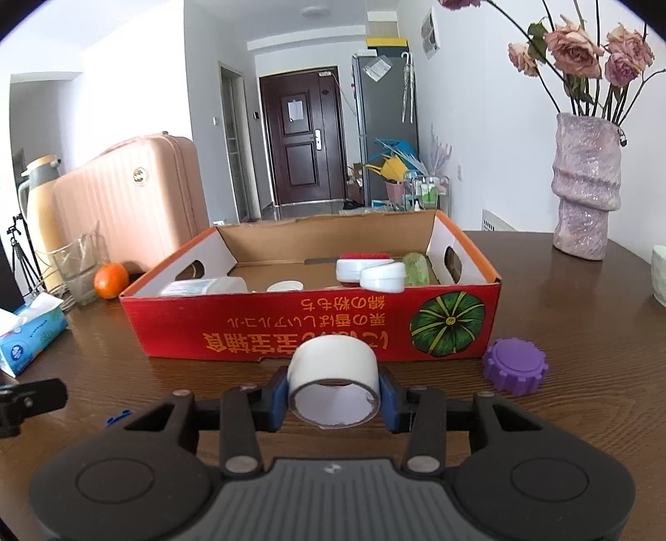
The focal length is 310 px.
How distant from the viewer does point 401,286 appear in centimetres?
16.7

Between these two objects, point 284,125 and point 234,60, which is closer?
point 234,60

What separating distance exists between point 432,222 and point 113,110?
10.827ft

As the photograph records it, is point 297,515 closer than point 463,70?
Yes

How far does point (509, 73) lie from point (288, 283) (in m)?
1.188

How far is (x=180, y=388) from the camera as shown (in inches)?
9.26

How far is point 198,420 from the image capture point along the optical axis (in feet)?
0.282

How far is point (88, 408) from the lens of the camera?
20.9cm

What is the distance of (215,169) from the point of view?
276.9cm

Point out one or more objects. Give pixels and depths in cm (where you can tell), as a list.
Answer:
- pink vase [587, 185]: 33.5 cm
- purple ribbed cap [515, 366]: 20.0 cm
- white tape roll [334, 380]: 11.5 cm
- red cardboard box [312, 328]

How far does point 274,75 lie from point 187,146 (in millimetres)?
4472

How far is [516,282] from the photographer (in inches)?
13.71

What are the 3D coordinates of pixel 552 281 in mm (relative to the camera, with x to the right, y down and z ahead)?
(294, -27, 342)

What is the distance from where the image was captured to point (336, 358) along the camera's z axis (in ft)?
0.397

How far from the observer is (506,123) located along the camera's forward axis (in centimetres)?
94.8

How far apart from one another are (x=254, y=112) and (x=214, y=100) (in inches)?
48.98

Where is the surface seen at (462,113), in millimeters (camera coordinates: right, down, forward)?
(710, -1036, 1375)

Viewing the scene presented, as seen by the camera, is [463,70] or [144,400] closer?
[144,400]
